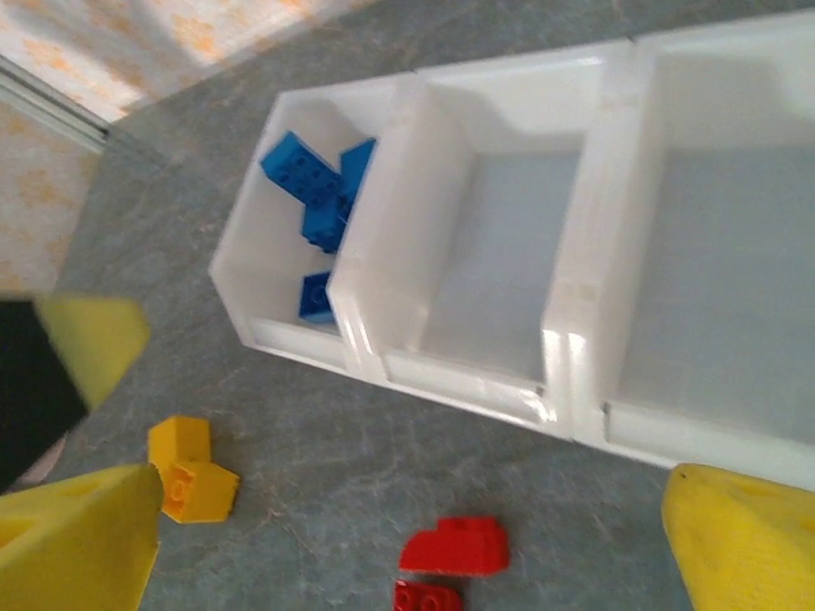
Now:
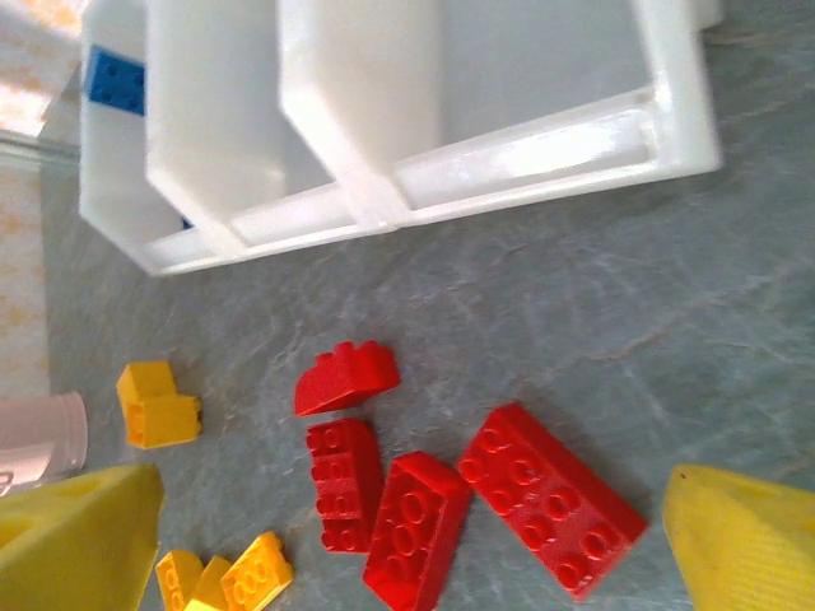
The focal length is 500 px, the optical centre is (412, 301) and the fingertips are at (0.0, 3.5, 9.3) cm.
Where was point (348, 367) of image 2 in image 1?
[483, 549]
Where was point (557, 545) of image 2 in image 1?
out of view
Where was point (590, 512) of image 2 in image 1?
out of view
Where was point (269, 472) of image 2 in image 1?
[309, 592]
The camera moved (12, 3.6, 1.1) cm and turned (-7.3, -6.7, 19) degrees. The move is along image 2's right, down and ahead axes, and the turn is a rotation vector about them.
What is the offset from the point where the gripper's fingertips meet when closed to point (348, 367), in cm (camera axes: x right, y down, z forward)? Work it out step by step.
Match in image 1: (483, 549)
Lens distortion: small
Without the rotation = (483, 549) rotated by (7.3, 6.7, -19) degrees = (604, 437)
Parallax in x = 604 - 348 = 256 px
Pixels from centre = 604 - 412 = 192 px
Depth = (focal length * move right - pixels from centre * move ahead) / parallax = (500 * 12 - 192 * 1.1) / 256 = (6000 - 211.2) / 256 = 5788.8 / 256 = 22.6 cm
Right of the camera = (x - centre x) * depth / focal length = (348 - 412) * 22.6 / 500 = -2.9 cm
Down from the camera = (y - centre y) * depth / focal length = (367 - 301) * 22.6 / 500 = 3.0 cm
Offset = (right, down, depth) - fingertips = (-2.9, 3.0, 22.6) - (0.0, 3.5, 9.3) = (-2.9, -0.5, 13.3) cm
Between the fingers? no
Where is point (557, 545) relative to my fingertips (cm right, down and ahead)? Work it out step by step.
Match in image 1: out of view, so can't triangulate
Depth by eye: about 17.0 cm
Right of the camera = (x - centre x) * depth / focal length = (557 - 412) * 17.0 / 500 = 4.9 cm
Down from the camera = (y - centre y) * depth / focal length = (545 - 301) * 17.0 / 500 = 8.3 cm
Offset = (right, down, depth) - fingertips = (4.9, 8.3, 17.0) - (0.0, 3.5, 9.3) = (4.9, 4.8, 7.7) cm
Between the fingers? no
